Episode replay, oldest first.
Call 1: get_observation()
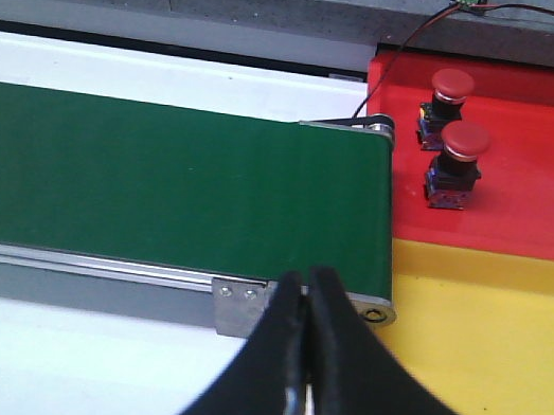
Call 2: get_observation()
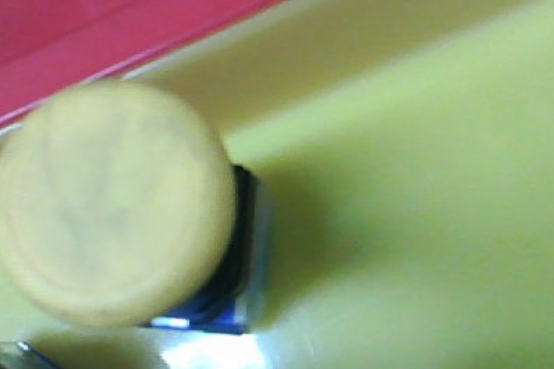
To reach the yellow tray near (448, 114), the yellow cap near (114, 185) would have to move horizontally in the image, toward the right.
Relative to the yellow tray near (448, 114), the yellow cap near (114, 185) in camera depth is closer.
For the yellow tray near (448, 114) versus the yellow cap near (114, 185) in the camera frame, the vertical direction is up.
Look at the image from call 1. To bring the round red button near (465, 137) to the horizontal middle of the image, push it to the left.
